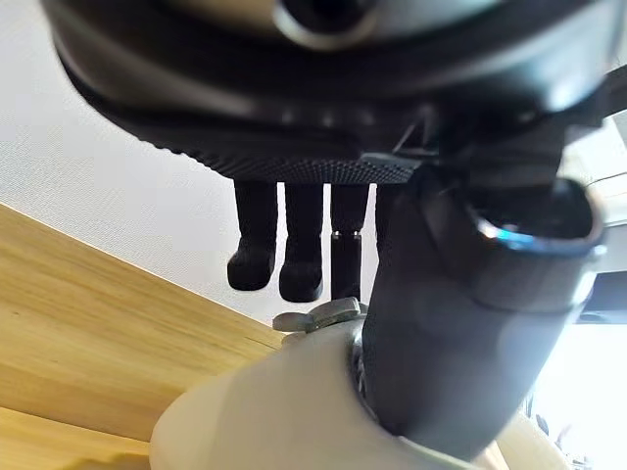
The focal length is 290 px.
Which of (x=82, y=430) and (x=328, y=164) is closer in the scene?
(x=328, y=164)

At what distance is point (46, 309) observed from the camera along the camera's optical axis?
0.100 meters

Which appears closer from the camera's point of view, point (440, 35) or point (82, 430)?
point (440, 35)

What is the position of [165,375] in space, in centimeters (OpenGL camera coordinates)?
(-6.6, -5.1, -12.0)

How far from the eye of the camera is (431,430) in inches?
2.42

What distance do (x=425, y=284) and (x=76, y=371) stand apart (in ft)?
0.402

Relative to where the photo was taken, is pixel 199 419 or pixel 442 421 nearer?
pixel 442 421

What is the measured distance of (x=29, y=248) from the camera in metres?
0.100

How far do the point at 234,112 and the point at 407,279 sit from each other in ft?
0.136

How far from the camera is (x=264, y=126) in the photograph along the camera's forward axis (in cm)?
4.9

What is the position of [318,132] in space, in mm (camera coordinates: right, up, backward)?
(-1, 20, -50)

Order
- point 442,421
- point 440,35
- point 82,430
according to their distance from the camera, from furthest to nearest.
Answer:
point 82,430
point 442,421
point 440,35

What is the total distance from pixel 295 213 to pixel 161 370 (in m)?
0.084

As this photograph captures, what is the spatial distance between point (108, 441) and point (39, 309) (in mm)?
52

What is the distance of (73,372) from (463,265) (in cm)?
13.0

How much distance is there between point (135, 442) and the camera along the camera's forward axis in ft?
0.358

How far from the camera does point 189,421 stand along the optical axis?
10.7cm

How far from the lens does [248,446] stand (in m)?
0.080

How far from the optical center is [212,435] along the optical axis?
0.096 m

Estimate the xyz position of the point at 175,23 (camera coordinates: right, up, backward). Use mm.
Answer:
(-20, 30, -38)

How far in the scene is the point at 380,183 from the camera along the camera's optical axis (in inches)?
3.34

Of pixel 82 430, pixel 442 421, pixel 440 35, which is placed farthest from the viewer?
pixel 82 430

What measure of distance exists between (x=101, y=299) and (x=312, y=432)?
0.315ft
